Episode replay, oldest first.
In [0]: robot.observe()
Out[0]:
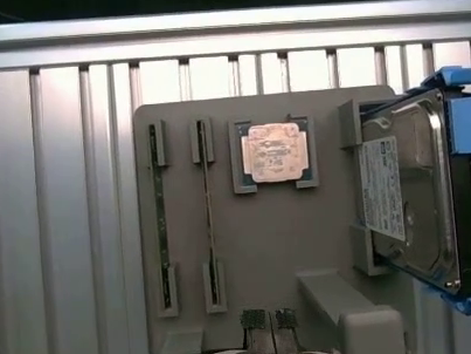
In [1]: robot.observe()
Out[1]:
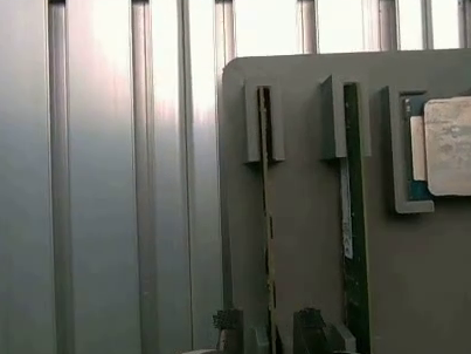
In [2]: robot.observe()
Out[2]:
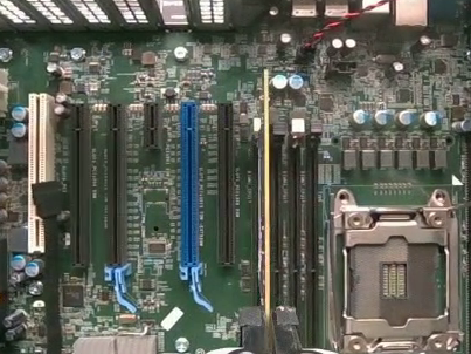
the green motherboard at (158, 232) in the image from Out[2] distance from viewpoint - 262mm
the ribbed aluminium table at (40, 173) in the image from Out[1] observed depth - 218mm
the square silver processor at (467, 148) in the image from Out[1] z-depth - 201mm
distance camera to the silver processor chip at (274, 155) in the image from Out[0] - 348mm
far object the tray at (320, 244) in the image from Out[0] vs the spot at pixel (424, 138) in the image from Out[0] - the tray at (320, 244) in the image from Out[0]
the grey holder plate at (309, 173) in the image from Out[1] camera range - 214mm
